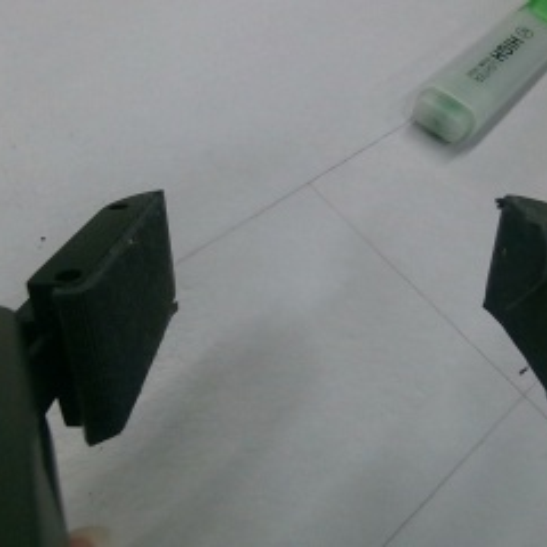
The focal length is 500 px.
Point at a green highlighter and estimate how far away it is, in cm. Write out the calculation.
Pixel: (482, 80)
Edges: (484, 38), (528, 81)
Span in pixels = √((528 - 484)² + (81 - 38)²) = 62 px
Real span ≈ 2.4 cm
Distance from the camera = focal length · real span / span in pixels = 500 · 2.4 / 62 = 19.4 cm
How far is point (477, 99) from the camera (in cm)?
17.4
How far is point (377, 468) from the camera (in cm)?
12.5
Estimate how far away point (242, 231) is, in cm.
15.6
